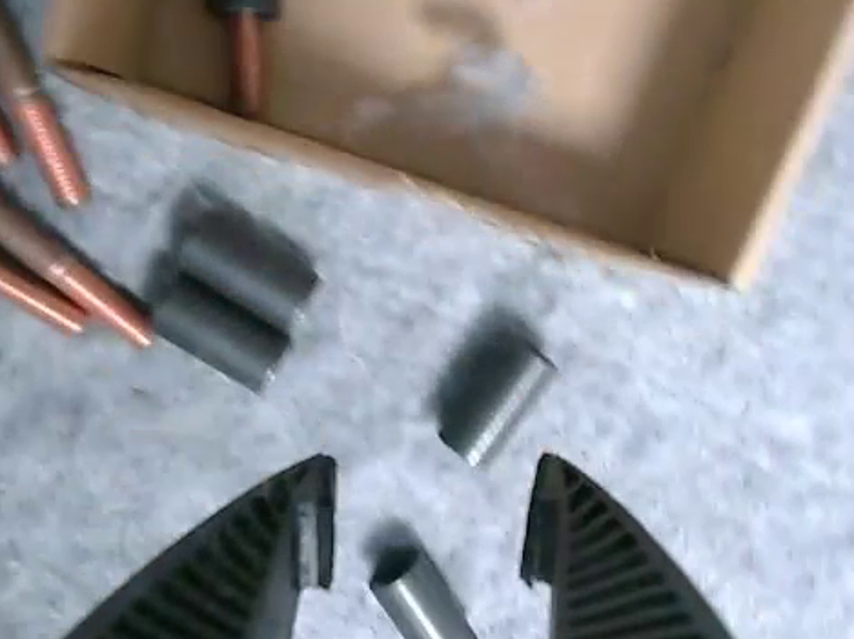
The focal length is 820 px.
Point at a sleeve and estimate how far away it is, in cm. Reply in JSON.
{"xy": [423, 610], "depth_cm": 22.7}
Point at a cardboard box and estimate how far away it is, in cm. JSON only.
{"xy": [787, 164], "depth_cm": 16.7}
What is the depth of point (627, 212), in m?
0.216
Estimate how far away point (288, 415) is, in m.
0.225
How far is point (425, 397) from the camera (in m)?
0.226
